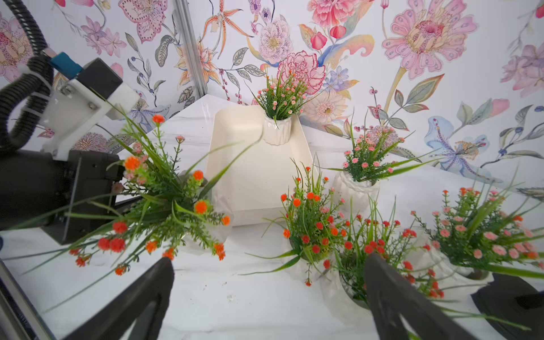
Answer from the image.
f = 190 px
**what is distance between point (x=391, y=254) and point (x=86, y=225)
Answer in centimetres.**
31.4 centimetres.

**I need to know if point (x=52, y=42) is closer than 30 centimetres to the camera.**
No.

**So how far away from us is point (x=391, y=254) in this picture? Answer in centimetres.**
23.9 centimetres.

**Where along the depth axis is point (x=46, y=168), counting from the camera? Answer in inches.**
5.5 inches.

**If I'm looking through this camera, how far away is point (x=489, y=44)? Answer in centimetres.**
37.0 centimetres.

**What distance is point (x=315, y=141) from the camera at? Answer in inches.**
24.4 inches.

